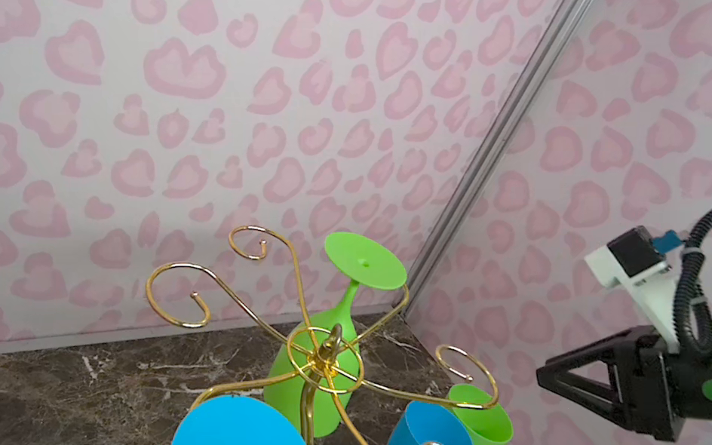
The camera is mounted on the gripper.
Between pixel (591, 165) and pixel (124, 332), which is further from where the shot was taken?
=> pixel (591, 165)
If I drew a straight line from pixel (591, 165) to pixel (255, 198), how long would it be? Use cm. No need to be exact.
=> 55 cm
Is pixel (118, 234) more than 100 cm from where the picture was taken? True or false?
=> false
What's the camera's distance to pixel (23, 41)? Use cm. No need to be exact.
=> 46 cm
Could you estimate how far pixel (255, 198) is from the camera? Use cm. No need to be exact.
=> 74 cm
